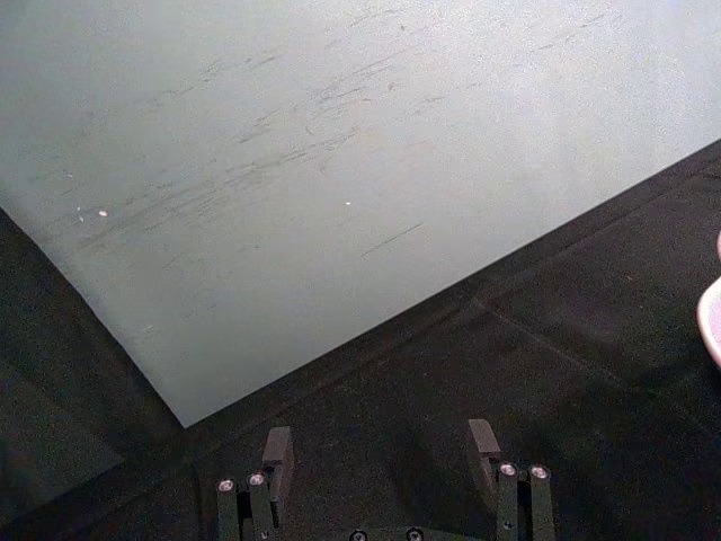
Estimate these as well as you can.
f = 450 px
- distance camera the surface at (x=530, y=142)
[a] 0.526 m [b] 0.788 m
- b
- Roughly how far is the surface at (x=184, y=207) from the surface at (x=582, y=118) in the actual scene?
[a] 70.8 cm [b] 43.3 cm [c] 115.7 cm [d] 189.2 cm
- a
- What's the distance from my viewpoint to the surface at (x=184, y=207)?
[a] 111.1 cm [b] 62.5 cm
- b
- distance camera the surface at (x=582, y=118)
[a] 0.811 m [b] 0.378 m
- a
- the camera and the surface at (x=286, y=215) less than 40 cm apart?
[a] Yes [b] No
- b
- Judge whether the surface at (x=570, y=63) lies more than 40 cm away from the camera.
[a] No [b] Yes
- b
